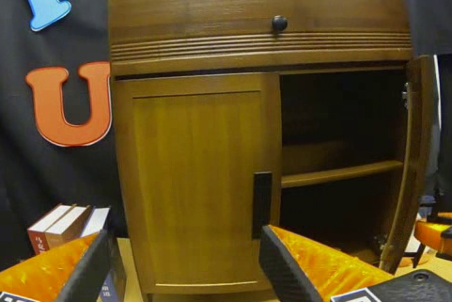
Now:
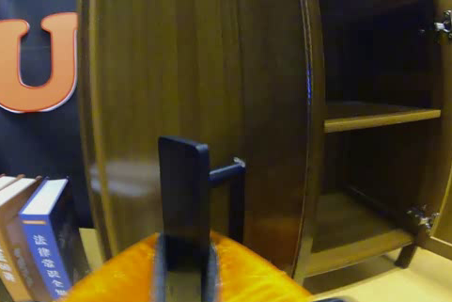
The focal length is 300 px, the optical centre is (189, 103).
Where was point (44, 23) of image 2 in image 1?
[81, 70]
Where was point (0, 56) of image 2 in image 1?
[45, 99]
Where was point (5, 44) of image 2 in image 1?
[48, 89]
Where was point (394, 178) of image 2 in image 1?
[368, 209]
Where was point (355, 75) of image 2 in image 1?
[346, 118]
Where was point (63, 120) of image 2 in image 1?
[103, 153]
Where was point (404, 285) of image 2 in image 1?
hidden
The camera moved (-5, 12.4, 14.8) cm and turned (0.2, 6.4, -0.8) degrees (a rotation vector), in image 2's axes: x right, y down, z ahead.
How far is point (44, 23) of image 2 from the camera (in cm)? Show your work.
In image 1: (81, 70)
Lens distortion: too large to triangulate
Depth by eye ≈ 71.0 cm
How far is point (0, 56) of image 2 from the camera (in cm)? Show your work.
In image 1: (45, 99)
Lens distortion: too large to triangulate
Depth by eye ≈ 69.2 cm
